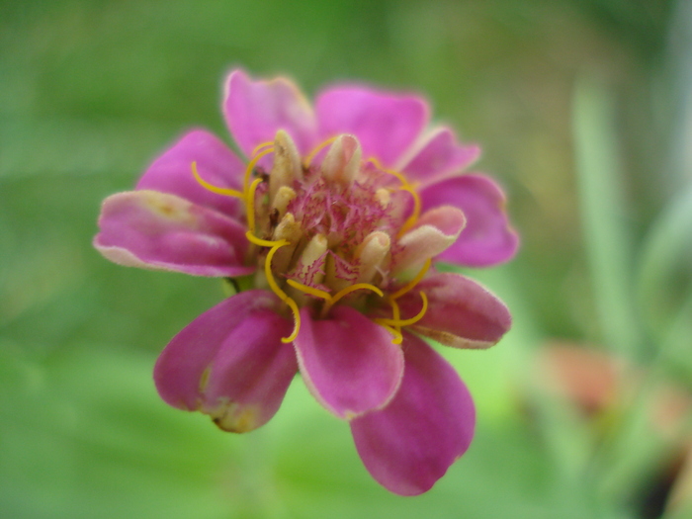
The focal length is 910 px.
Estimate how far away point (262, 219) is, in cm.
10.2
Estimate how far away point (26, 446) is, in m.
0.12
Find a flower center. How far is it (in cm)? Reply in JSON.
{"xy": [327, 227], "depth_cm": 10.0}
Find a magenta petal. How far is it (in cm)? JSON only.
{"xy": [416, 424], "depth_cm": 9.4}
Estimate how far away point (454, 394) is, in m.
0.10
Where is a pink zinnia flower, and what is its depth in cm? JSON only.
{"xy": [325, 266], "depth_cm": 9.9}
